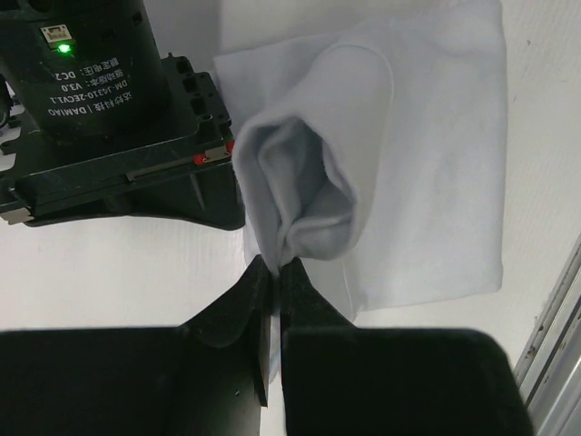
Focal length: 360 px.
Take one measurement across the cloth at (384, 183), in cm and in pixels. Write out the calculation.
Real span ≈ 18.3 cm
Endpoints: (356, 26), (407, 303)
Apparent span = √((407 − 356)² + (303 − 26)²) = 282 px
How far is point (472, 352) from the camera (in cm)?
3.2
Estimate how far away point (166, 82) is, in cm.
15.6
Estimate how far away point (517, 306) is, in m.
0.259
